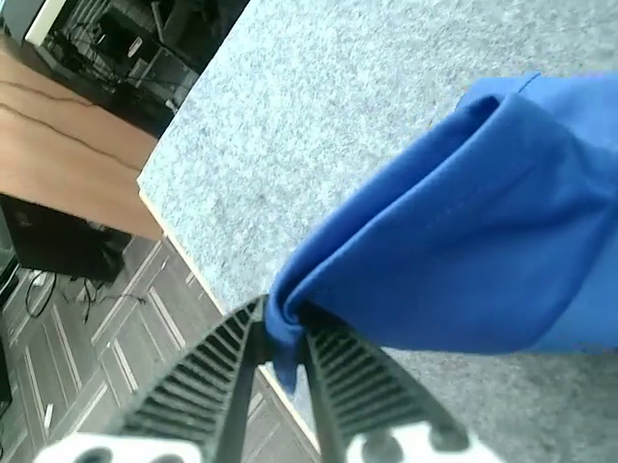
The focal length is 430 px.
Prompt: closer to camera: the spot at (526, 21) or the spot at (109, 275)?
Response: the spot at (526, 21)

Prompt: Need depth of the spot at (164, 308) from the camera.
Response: 4.9 feet

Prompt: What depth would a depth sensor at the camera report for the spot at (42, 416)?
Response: 5.8 feet

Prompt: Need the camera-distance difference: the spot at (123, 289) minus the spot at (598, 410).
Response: 4.9 feet

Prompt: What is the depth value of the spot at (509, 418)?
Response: 0.6 feet

